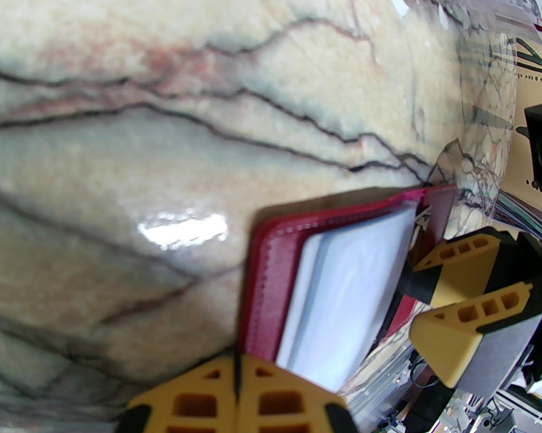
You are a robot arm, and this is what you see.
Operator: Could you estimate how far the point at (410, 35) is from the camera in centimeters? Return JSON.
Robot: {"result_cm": 9.6}
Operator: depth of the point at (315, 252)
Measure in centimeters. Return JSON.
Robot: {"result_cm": 8.6}
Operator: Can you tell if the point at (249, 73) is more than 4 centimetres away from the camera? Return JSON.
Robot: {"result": true}
